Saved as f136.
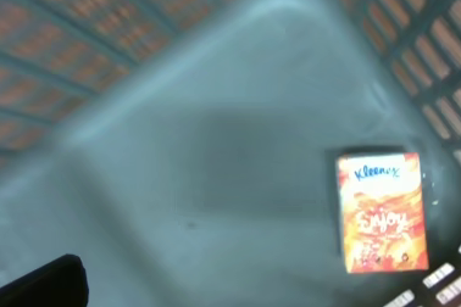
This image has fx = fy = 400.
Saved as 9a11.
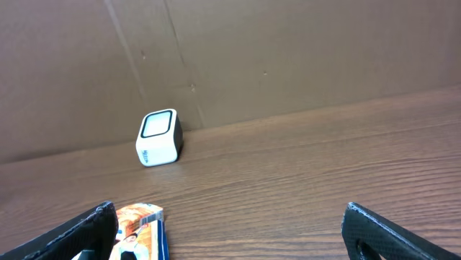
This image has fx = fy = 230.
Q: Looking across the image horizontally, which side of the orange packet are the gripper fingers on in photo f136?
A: left
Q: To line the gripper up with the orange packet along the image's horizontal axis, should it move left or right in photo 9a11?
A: left
